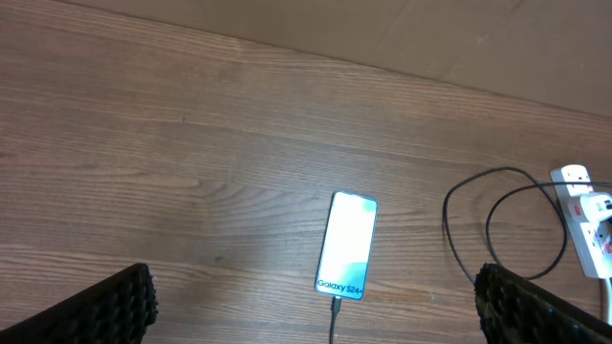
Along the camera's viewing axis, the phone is 19 inches out.
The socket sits 22 inches from the camera.
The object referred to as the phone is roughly 6 inches long.
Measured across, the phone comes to 3 inches.
